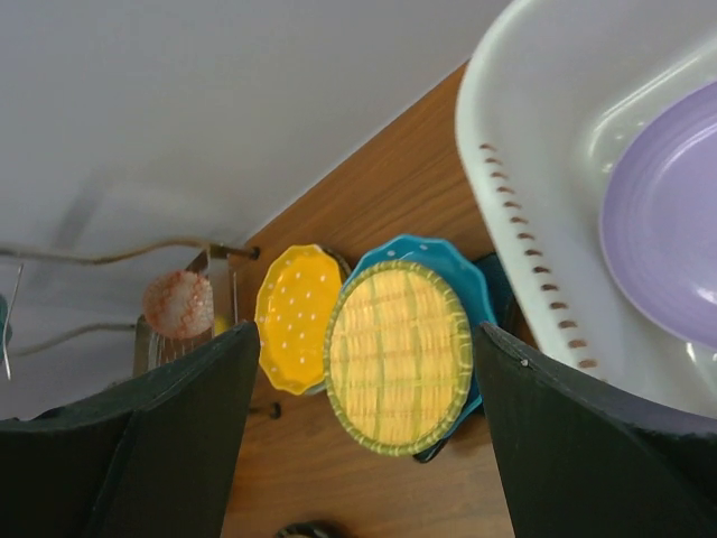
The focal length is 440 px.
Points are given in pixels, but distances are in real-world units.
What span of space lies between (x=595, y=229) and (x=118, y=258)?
0.563 meters

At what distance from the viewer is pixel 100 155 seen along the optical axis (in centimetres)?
53.4

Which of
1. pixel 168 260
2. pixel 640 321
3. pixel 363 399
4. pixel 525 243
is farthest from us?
pixel 168 260

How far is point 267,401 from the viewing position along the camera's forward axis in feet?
2.167

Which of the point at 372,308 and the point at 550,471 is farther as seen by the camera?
the point at 372,308

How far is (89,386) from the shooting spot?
2.798ft

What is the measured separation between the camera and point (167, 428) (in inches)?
3.28

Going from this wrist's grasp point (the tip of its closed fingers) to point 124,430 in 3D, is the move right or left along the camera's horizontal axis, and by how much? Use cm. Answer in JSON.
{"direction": "left", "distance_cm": 3.7}

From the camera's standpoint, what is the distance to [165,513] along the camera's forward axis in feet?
0.270

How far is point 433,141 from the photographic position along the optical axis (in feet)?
1.682

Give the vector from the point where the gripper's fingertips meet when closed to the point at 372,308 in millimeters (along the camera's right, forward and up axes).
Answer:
(6, 296, -15)

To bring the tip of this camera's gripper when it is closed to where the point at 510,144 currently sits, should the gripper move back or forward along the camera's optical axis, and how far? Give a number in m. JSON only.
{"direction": "forward", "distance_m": 0.168}

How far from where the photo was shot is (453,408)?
352 mm

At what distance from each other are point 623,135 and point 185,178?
1.714 feet

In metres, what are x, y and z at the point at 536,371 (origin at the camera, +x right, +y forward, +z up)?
(0.038, 0.098, -0.021)

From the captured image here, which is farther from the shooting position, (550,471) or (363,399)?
(363,399)

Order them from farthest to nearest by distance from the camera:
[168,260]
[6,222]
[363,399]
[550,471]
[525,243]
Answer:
[168,260], [6,222], [363,399], [525,243], [550,471]

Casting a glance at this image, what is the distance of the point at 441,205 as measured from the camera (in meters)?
0.490

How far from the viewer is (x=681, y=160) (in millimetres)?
330

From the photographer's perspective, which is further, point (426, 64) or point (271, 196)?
point (271, 196)

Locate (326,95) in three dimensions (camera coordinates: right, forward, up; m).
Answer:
(-0.047, 0.509, 0.209)

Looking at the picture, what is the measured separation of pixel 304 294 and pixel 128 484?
1.735ft

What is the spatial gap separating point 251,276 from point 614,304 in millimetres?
564

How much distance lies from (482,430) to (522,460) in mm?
344

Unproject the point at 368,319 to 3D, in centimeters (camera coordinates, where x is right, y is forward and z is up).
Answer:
(0.1, 44.8, -4.4)

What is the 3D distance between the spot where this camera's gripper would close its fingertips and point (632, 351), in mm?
243
